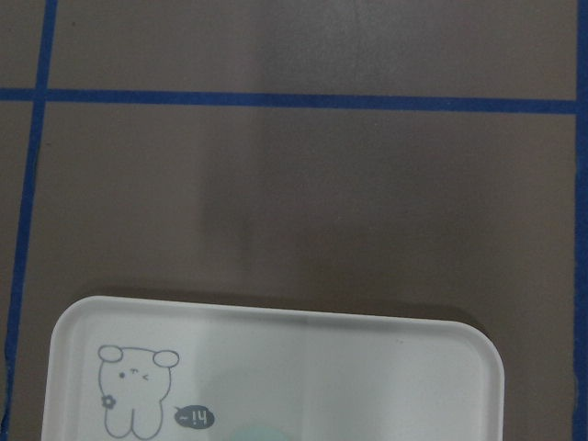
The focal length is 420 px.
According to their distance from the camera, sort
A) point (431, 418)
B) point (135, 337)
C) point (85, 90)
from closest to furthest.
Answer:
point (431, 418) < point (135, 337) < point (85, 90)

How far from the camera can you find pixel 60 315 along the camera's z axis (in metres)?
0.316

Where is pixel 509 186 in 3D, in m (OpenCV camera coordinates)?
(0.150, -0.022, 0.295)

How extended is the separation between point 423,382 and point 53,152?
1.046 feet

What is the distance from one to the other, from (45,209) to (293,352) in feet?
0.707

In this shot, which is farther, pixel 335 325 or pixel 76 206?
pixel 76 206

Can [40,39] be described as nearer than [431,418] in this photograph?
No

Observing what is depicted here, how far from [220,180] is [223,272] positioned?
67mm

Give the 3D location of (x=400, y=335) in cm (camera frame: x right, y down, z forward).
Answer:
(7.2, 8.0, 29.0)

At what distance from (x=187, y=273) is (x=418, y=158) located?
0.186 metres

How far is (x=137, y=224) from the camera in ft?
1.035

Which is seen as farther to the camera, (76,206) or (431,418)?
(76,206)

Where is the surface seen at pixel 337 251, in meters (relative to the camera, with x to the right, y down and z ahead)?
(0.031, 0.023, 0.302)

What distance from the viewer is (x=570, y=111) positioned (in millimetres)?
295

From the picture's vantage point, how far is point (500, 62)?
0.301 meters

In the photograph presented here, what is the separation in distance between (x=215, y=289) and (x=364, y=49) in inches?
8.14

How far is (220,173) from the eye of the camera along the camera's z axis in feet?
1.028

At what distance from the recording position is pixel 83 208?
12.60 inches

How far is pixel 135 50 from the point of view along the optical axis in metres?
0.325

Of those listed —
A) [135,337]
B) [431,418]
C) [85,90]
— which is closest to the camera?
[431,418]

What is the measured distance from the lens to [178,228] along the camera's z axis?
313 mm

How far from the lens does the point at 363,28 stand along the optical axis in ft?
1.022

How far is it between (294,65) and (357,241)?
138 mm
